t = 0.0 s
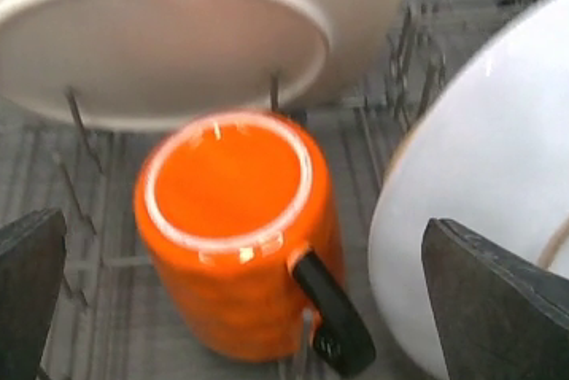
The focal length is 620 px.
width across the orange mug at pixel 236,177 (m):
0.075
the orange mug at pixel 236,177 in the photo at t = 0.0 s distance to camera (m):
0.261
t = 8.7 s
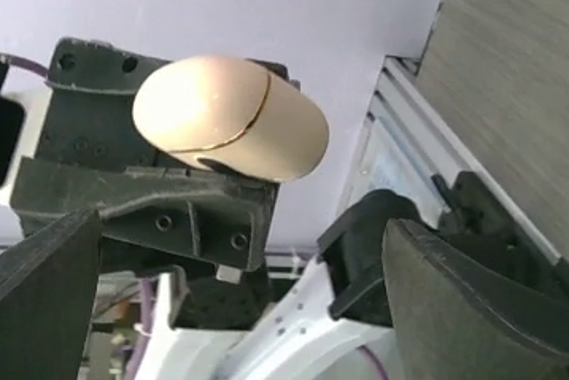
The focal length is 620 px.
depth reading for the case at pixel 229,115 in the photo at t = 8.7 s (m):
0.145
